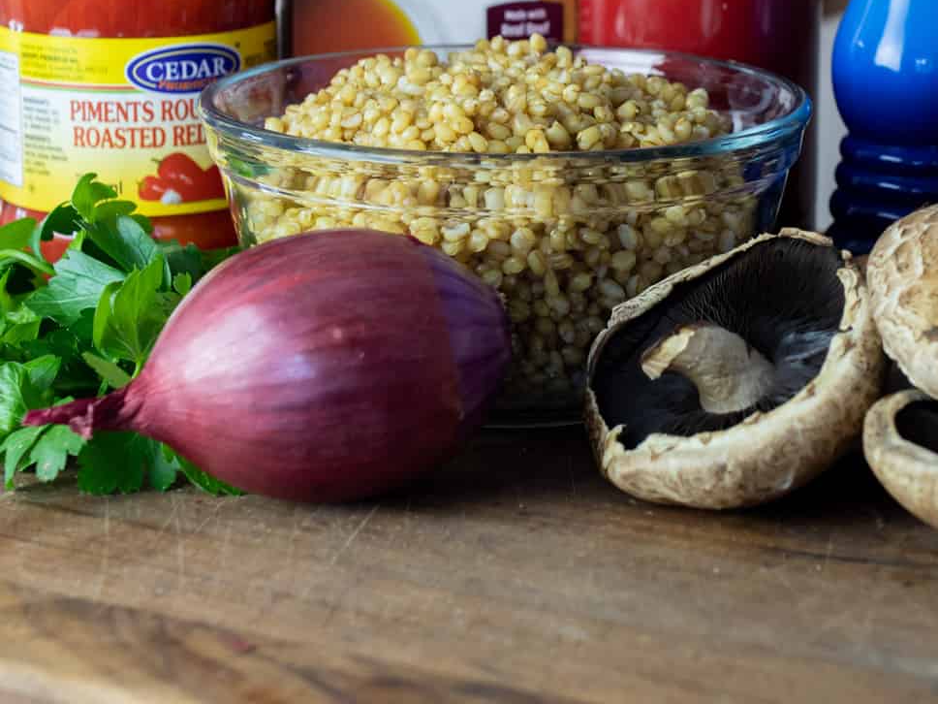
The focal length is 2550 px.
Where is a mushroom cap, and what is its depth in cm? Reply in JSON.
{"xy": [761, 432], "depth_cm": 65.2}
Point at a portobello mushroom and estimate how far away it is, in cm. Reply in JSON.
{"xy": [736, 374], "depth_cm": 68.4}
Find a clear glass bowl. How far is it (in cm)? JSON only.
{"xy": [525, 200], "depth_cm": 71.8}
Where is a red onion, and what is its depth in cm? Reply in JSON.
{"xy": [318, 368], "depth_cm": 65.5}
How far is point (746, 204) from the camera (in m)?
0.76
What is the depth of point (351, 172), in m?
0.73
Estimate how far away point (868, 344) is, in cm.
66.0
